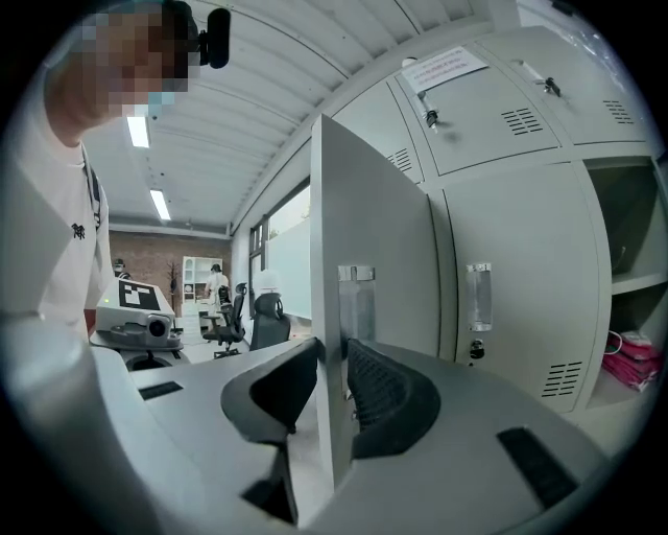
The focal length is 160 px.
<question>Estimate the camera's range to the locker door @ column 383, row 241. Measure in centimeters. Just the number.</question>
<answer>14.5</answer>
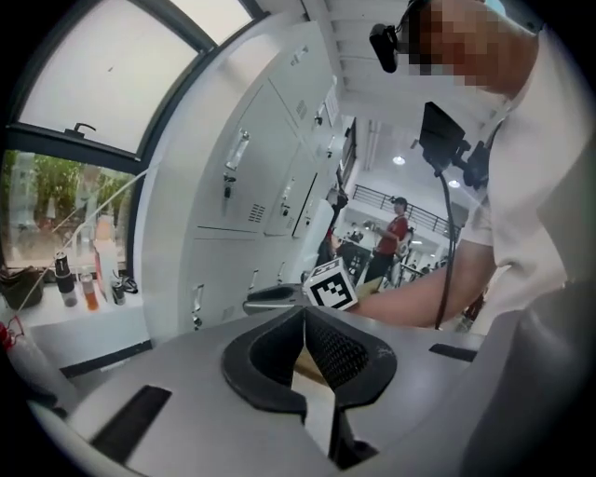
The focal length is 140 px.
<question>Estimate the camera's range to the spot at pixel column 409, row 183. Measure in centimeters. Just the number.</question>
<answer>530.3</answer>
